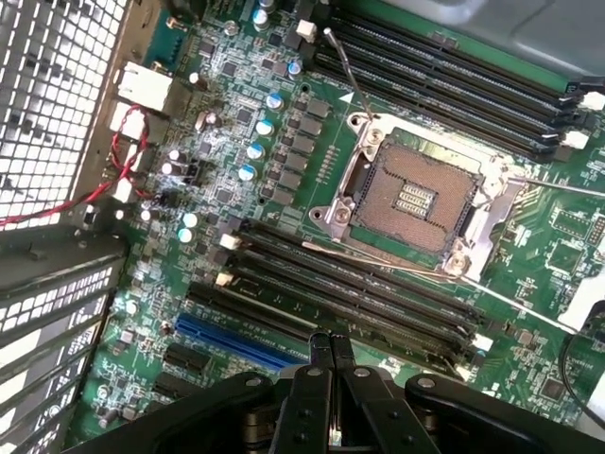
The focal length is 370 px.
Query: Determine the physical width of the processor socket located at x=417, y=198.
Result: Something like 5.7 cm.
Query: Along the viewing direction, how far away is the processor socket located at x=417, y=198?
Result: 20.7 cm or so.
